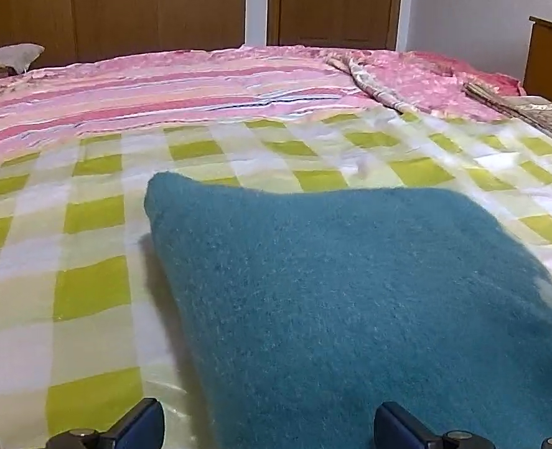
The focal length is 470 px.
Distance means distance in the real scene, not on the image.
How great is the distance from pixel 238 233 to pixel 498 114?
758mm

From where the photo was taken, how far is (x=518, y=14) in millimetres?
1971

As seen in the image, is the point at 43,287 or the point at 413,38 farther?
the point at 413,38

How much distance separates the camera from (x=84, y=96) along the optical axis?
0.787 metres

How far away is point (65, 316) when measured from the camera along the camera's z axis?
274mm

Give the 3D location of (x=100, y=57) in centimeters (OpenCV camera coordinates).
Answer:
(-82.1, -82.6, 202.6)

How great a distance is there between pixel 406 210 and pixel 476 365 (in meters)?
0.127

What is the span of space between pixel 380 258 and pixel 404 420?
0.124m

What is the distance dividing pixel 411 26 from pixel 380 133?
8.955ft

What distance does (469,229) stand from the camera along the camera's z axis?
276 millimetres

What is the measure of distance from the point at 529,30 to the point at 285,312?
2370mm

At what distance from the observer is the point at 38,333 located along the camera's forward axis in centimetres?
26.1

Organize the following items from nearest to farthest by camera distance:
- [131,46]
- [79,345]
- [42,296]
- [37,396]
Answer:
[37,396]
[79,345]
[42,296]
[131,46]

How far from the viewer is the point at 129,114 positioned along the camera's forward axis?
669 millimetres

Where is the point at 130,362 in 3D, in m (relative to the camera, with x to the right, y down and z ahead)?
(-0.082, 0.076, 0.244)

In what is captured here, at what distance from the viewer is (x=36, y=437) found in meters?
0.199

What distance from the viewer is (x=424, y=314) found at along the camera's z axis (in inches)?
7.80

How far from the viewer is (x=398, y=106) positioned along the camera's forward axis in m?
0.719

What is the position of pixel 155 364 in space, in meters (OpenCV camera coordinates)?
(-0.067, 0.076, 0.244)

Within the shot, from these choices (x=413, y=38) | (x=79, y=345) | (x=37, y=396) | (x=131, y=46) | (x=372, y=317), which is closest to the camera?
(x=372, y=317)

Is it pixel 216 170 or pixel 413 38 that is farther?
pixel 413 38

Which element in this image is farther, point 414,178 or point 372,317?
point 414,178

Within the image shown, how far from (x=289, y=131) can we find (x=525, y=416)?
0.498 meters
